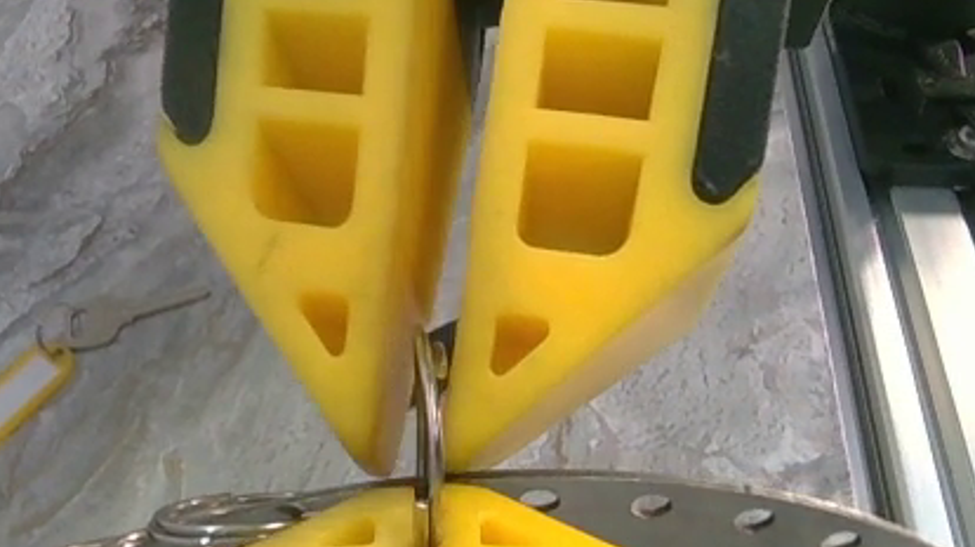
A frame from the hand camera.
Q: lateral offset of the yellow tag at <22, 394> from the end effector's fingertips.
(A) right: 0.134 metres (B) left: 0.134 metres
(B)
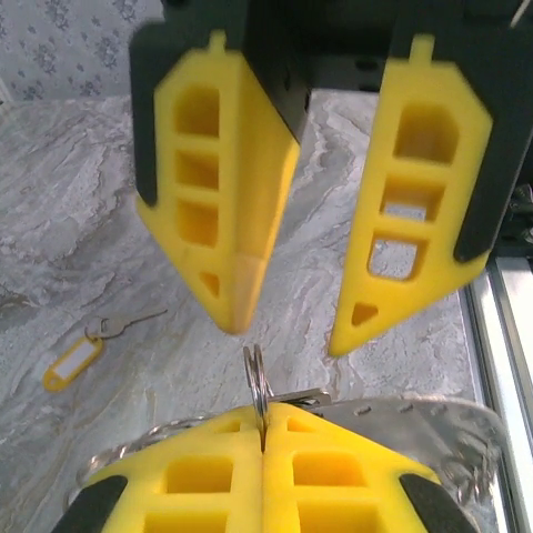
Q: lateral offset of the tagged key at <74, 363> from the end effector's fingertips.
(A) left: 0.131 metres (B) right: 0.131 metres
(A)
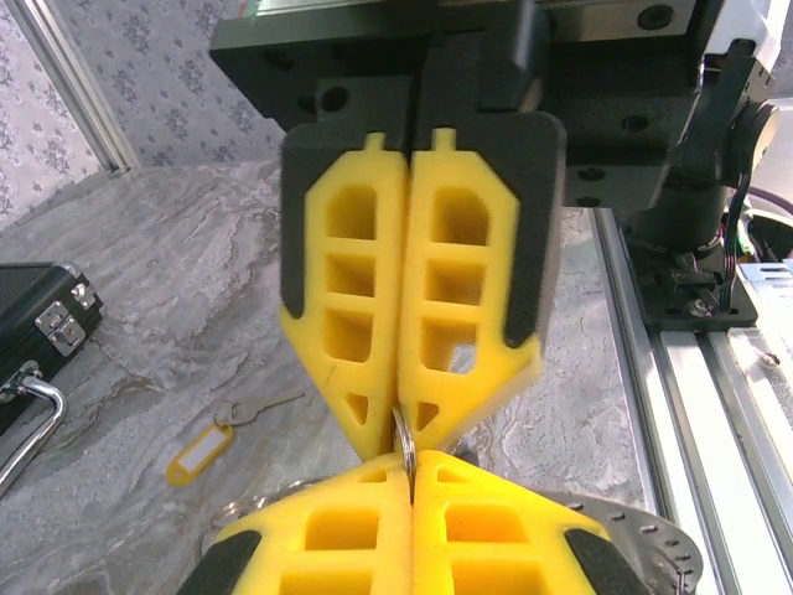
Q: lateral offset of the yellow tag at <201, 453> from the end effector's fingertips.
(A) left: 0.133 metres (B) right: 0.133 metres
(A)
